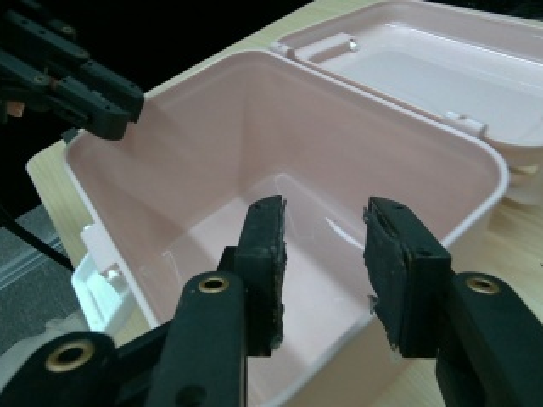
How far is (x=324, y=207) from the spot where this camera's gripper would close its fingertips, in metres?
0.211

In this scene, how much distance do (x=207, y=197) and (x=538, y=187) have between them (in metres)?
0.257

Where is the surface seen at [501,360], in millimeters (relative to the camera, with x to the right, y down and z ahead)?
(32, 22, 49)

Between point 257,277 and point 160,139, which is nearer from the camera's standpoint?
point 257,277

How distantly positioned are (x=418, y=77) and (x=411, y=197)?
4.87 inches

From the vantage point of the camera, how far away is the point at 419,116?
18.3 centimetres

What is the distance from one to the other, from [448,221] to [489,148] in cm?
5.6

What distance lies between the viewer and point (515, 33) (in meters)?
0.269

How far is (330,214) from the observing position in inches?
12.33

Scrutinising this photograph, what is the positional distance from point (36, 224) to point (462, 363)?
163.1 cm

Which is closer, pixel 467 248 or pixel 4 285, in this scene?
pixel 467 248

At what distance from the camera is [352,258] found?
280mm

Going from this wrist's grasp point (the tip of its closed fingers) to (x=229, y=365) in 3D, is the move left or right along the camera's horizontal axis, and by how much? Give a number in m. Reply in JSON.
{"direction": "left", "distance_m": 0.021}

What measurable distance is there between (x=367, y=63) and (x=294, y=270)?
0.185 m

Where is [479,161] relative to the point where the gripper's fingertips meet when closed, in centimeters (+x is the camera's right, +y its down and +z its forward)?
(7.9, -2.5, 5.0)

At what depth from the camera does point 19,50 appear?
22.7 cm

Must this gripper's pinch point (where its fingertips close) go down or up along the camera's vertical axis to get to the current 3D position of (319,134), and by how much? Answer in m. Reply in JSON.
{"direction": "up", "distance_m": 0.057}

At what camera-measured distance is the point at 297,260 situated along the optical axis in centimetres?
29.2

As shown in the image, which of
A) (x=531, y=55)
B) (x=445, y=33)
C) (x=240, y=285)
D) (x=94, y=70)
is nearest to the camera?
(x=240, y=285)

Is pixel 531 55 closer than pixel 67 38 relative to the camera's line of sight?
No

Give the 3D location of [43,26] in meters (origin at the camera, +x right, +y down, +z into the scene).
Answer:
(-0.137, -0.107, 0.229)

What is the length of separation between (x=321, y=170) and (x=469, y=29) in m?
0.172

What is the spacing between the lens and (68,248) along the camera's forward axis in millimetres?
369

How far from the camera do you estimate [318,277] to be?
0.277 meters

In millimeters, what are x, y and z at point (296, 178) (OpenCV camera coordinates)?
(24, -23, 346)

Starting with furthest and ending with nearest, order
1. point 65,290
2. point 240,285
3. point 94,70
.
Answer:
point 65,290, point 94,70, point 240,285

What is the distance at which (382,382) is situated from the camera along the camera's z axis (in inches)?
7.76
